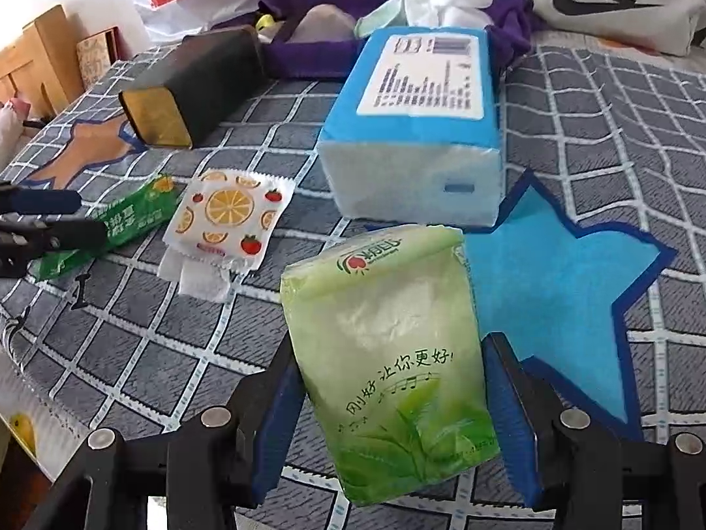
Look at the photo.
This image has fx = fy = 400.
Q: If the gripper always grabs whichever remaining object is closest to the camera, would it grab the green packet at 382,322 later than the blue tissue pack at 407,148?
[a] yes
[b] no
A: [b]
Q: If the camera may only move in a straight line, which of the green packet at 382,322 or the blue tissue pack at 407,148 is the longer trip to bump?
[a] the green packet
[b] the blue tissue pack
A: [b]
